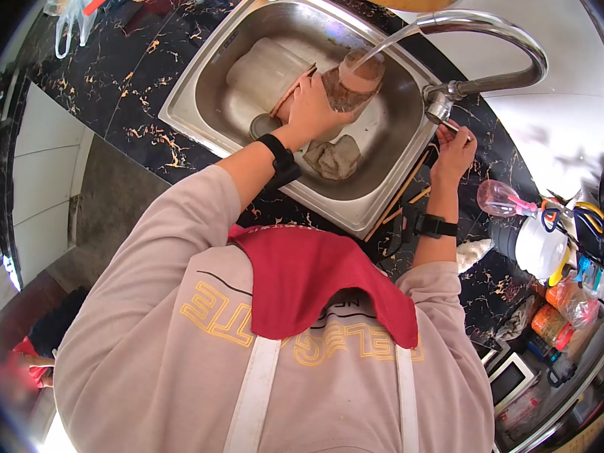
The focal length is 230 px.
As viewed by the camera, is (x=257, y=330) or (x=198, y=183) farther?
(x=198, y=183)

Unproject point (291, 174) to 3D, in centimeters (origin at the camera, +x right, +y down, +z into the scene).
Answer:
(-1.8, -8.6, 37.9)

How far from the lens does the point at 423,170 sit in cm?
43.5

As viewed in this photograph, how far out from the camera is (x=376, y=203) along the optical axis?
0.45 meters

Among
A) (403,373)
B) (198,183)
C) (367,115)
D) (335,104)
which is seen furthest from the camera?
(367,115)

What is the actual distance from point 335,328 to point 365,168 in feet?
1.61

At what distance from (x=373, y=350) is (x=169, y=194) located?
0.26 m

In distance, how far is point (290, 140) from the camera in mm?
323

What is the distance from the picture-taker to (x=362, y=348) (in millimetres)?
172

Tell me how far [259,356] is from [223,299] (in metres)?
0.05

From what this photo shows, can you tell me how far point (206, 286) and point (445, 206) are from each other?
34.7 centimetres

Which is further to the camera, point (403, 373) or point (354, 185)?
point (354, 185)

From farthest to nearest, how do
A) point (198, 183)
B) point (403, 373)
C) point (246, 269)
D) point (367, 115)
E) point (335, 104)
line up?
point (367, 115), point (335, 104), point (198, 183), point (246, 269), point (403, 373)

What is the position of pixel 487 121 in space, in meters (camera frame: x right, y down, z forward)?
(0.460, -0.265, 0.398)

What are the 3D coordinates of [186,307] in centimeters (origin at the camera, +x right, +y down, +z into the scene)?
(-8.1, 5.6, 14.0)

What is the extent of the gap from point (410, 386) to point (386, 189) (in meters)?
0.37

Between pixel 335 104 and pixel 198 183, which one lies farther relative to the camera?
pixel 335 104

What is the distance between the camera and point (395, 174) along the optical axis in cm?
43.2

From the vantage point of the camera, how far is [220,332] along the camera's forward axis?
0.494 ft

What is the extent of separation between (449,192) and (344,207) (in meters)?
0.21

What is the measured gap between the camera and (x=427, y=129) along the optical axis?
400 mm

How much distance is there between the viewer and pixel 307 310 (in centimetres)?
19.4

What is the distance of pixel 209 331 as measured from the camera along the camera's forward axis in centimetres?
14.7
